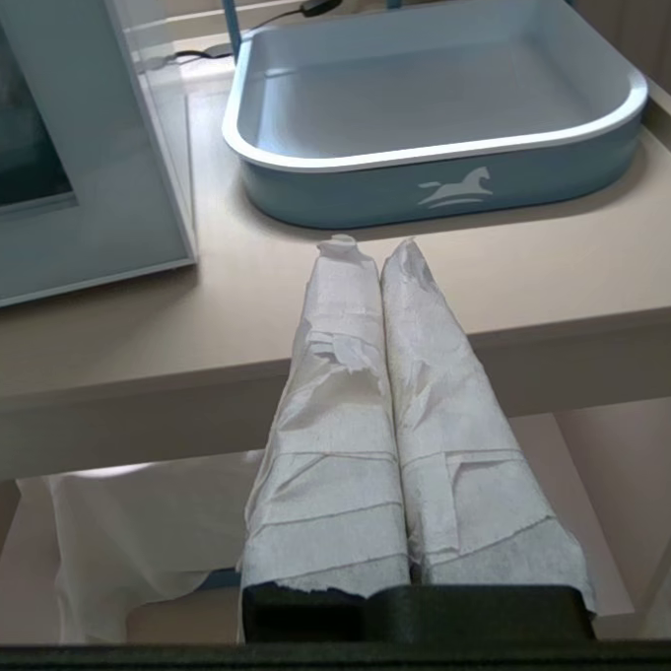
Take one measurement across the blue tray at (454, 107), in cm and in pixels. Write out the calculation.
Actual size ≈ 33.6 cm
Edges: (225, 140), (646, 80)
Size in pixels = sqrt((646 - 225)^2 + (140 - 80)^2) = 425 px
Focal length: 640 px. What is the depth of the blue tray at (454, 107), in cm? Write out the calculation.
Distance from the camera = focal length * actual size / size in pixels = 640 * 33.6 / 425 = 50.6 cm
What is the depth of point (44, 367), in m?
0.429
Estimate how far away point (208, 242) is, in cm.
51.1
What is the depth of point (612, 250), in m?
0.444
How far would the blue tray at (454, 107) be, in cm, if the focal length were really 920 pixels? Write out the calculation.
Distance from the camera = focal length * actual size / size in pixels = 920 * 33.6 / 425 = 72.7 cm
